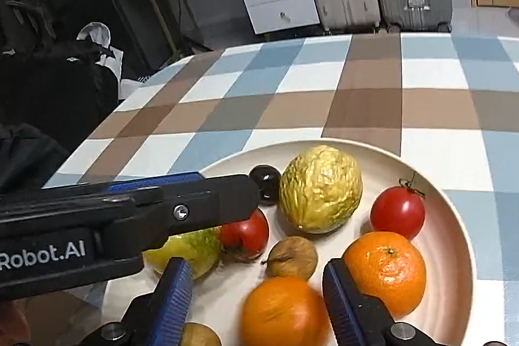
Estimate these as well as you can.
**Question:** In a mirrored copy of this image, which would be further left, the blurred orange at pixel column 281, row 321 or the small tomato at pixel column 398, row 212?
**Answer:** The small tomato

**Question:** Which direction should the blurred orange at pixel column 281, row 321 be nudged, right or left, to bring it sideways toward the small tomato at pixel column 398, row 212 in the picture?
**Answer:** Right

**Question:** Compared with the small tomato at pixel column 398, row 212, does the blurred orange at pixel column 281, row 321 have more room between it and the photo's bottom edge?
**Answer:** No

